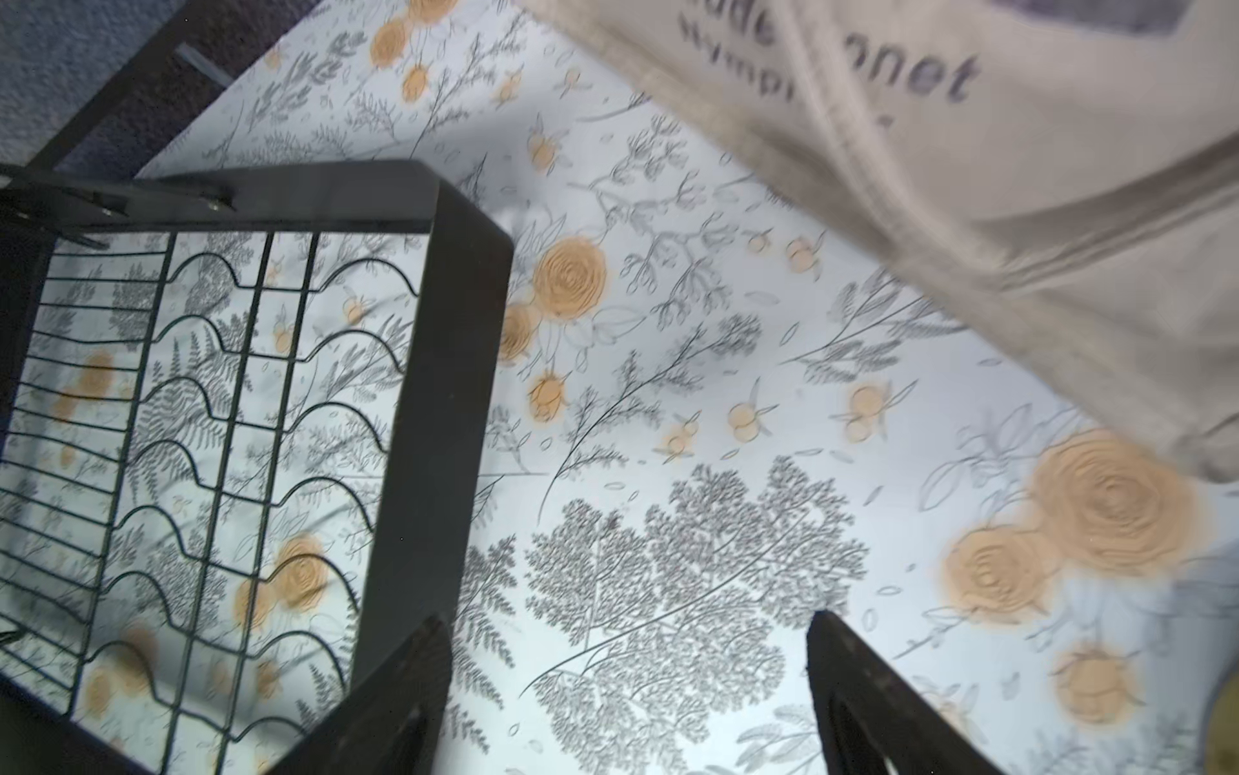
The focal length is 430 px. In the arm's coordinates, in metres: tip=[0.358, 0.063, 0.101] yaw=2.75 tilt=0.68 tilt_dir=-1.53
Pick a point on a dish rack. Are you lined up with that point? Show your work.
Dish rack: at (251, 332)
Going straight down, the gripper lands at: (698, 553)
Gap right in the image: about -0.278 m
Gap up in the image: about 0.108 m
Image right, in the arm's axes = (cos(yaw), sin(yaw)) = (cos(2.75), sin(2.75)) = (-0.924, 0.382)
Image up, in the arm's axes = (-sin(yaw), cos(yaw)) = (-0.382, -0.924)
Move = gap right * image right + gap up * image up = -0.278 * (-0.924, 0.382) + 0.108 * (-0.382, -0.924) = (0.216, -0.206) m
Goal = tip + move = (0.358, 0.063) + (0.216, -0.206) = (0.574, -0.143) m
Length of the move = sqrt(0.216^2 + (-0.206)^2) = 0.298 m
Lined up (within 0.02 m)? 0.298 >= 0.02, so no
